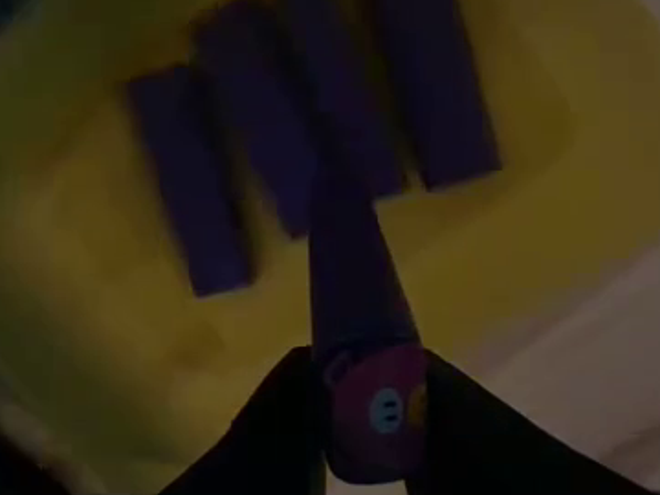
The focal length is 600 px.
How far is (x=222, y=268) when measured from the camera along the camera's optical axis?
198 millimetres

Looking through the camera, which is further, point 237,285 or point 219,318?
point 219,318

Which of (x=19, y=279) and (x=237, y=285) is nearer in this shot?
(x=237, y=285)

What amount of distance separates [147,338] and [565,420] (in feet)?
0.524

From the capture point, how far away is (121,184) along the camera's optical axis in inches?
8.26

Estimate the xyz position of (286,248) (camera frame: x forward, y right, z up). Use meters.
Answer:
(0.209, -0.015, -0.001)

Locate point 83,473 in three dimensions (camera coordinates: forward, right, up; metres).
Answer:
(0.232, -0.100, -0.091)

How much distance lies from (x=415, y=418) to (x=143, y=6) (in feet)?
0.511

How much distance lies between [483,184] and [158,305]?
0.410 feet

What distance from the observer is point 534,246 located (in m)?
0.203

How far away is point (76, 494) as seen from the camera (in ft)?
0.775

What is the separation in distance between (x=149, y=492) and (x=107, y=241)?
103 millimetres

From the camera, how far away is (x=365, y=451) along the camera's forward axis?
7.9cm

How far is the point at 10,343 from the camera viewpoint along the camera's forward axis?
22.3cm

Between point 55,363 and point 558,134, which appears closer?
point 558,134

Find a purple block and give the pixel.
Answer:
(358, 310)

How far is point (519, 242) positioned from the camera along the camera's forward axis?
203 millimetres

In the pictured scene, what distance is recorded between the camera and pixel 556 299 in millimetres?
206
